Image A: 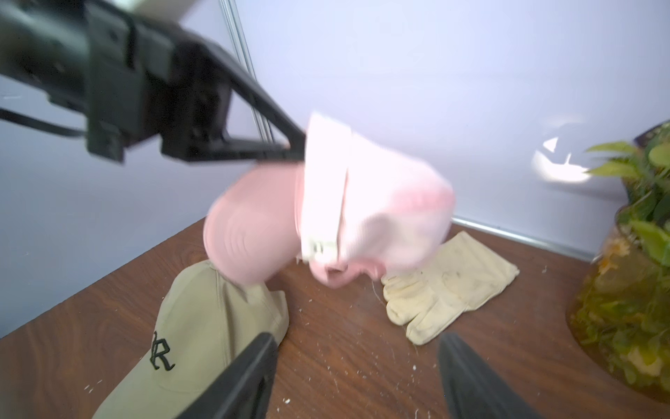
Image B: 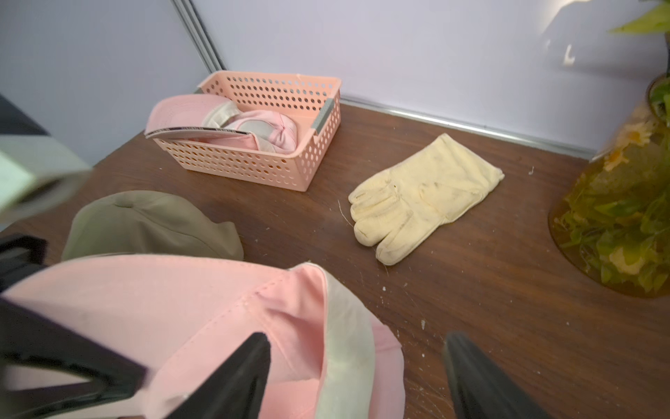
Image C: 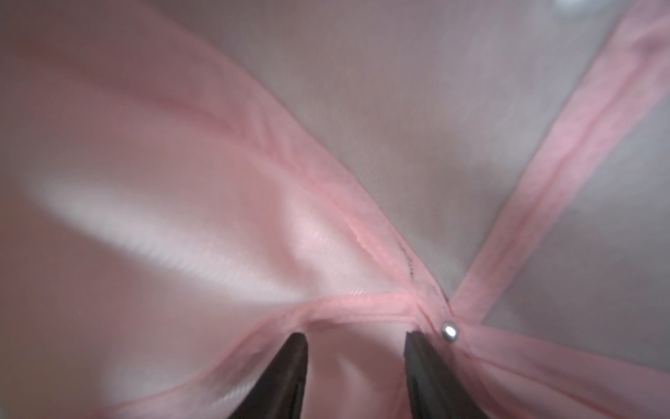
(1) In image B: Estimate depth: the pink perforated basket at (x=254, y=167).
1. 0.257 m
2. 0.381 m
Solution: 2
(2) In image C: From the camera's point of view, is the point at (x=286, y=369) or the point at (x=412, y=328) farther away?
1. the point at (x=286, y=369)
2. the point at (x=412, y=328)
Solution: 2
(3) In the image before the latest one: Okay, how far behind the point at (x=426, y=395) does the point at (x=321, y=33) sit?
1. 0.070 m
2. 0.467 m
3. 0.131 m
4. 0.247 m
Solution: 4
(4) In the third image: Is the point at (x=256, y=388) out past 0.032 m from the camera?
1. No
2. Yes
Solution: 2
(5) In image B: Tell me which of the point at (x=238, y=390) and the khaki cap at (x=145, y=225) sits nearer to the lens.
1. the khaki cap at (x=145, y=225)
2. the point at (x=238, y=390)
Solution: 2
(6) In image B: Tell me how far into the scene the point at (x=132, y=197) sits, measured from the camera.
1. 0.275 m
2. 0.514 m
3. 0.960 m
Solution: 1
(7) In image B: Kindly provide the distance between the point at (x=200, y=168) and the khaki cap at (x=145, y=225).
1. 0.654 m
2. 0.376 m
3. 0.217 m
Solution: 3
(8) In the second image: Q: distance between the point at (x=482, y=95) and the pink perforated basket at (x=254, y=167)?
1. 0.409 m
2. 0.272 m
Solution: 1
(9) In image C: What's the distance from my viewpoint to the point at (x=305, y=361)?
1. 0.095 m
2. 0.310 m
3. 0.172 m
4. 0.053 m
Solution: 1
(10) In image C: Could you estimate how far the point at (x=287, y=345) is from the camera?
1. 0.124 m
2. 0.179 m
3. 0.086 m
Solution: 3
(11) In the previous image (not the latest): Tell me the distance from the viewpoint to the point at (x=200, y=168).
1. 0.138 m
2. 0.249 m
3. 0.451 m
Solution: 3
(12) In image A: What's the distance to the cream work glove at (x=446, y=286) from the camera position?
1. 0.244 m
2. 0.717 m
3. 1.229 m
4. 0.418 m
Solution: 4
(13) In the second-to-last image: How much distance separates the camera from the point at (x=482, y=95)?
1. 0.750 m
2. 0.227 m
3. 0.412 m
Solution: 3
